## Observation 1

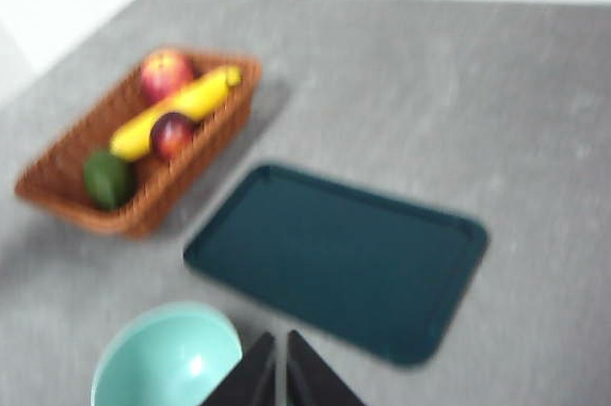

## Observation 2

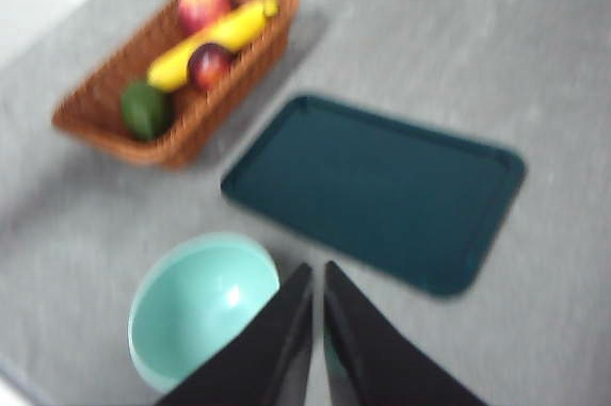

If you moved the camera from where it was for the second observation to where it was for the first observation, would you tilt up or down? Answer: up
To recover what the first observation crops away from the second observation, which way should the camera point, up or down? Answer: down
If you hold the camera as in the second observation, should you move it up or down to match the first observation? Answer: up
